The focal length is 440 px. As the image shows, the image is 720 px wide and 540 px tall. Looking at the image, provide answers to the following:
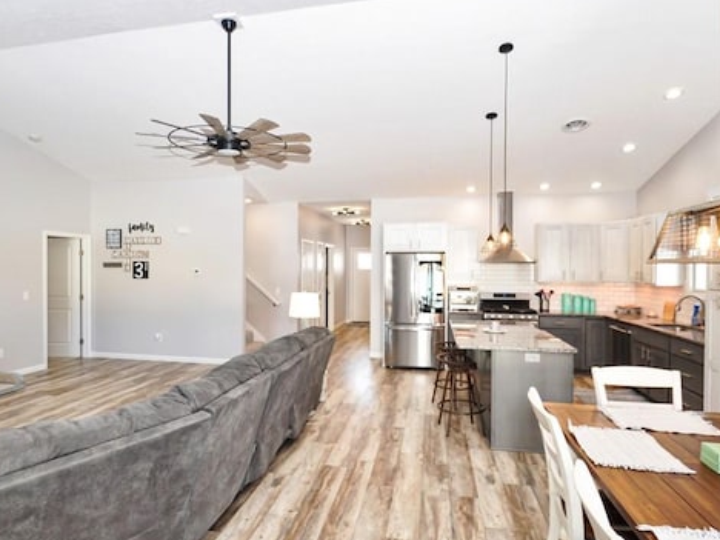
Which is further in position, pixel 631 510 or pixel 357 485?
pixel 357 485

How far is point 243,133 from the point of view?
355 centimetres

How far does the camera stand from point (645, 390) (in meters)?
5.67

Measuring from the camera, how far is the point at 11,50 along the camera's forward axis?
13.9ft

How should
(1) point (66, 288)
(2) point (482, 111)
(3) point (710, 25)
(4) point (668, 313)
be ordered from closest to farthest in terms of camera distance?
1. (3) point (710, 25)
2. (2) point (482, 111)
3. (4) point (668, 313)
4. (1) point (66, 288)

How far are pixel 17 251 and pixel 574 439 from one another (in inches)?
277

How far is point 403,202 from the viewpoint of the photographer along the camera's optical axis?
7.74 metres

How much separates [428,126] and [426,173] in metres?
1.25

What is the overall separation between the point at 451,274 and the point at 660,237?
4917 millimetres

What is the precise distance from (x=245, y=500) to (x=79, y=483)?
1539mm

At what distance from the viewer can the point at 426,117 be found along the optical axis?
519 centimetres

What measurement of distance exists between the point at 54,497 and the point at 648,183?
25.4 feet

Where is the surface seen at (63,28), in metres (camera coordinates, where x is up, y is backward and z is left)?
(1.78, -3.20, 2.19)

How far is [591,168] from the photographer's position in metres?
6.40

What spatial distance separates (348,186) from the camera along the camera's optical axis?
23.7 feet

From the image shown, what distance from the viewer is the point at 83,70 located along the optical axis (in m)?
4.46

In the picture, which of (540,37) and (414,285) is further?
(414,285)

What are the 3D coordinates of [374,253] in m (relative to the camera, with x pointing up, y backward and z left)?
(0.28, -7.77, -0.23)

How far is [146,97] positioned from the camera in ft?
16.0

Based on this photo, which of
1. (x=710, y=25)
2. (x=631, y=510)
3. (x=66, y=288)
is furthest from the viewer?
(x=66, y=288)

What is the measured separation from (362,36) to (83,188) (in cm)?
570

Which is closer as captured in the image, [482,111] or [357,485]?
[357,485]

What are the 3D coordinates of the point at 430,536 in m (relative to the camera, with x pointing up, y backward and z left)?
(-1.53, -2.53, -0.40)
